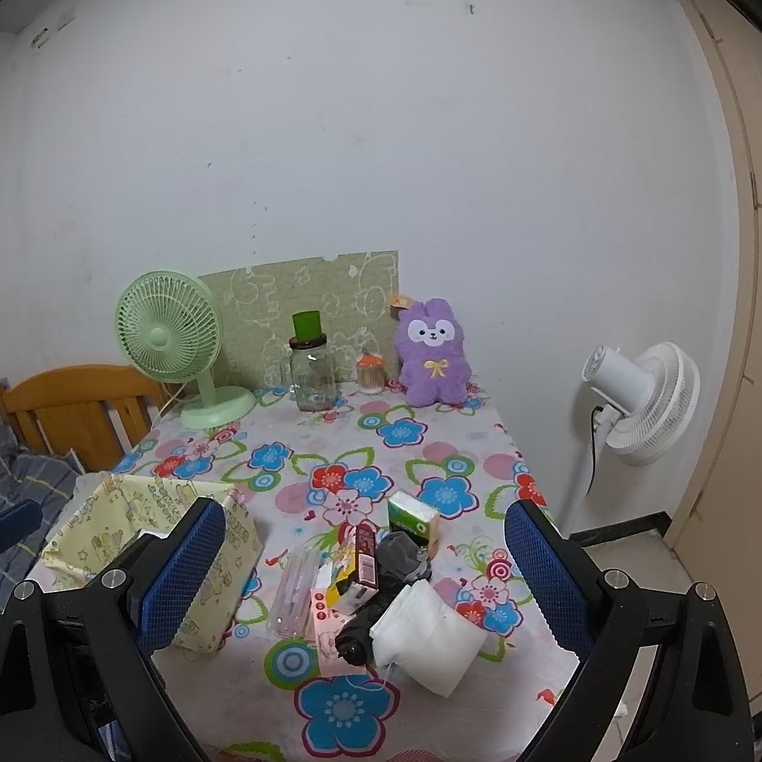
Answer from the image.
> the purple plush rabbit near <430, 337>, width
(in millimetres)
The true width of the purple plush rabbit near <430, 337> is 121 millimetres.
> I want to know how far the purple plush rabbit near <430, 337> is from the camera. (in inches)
In camera coordinates, the purple plush rabbit near <430, 337> has a depth of 26.2 inches.
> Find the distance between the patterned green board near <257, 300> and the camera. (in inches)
In this image, the depth of the patterned green board near <257, 300> is roughly 29.4 inches.
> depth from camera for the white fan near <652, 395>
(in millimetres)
Looking through the camera, the white fan near <652, 395> is about 571 millimetres away.
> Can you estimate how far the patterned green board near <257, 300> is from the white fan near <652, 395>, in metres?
From the white fan near <652, 395> to the patterned green board near <257, 300> it is 0.872 metres.
